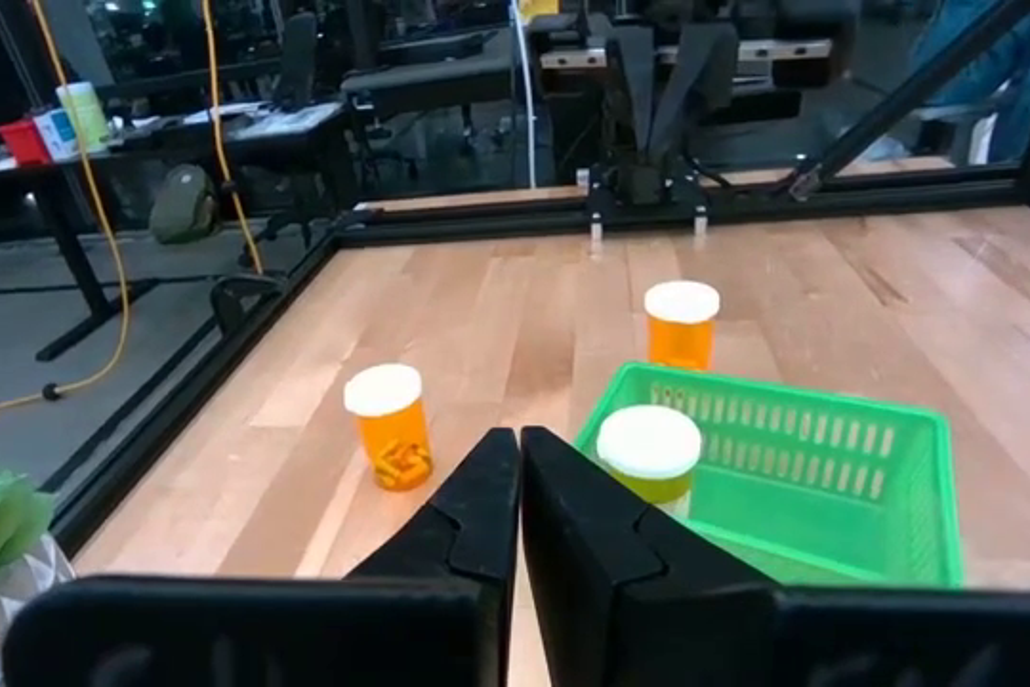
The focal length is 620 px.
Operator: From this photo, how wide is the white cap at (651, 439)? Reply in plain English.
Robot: The white cap at (651, 439) is approximately 4.5 cm in width.
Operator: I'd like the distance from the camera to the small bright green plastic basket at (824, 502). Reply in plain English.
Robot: Relative to the camera, the small bright green plastic basket at (824, 502) sits at a depth of 32.0 cm.
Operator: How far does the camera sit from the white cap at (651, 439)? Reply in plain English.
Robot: Along the camera's viewing axis, the white cap at (651, 439) is 28.3 cm out.
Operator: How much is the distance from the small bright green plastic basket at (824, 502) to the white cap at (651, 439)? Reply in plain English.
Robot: Measured in 3D, the distance from the small bright green plastic basket at (824, 502) to the white cap at (651, 439) is 11.7 cm.
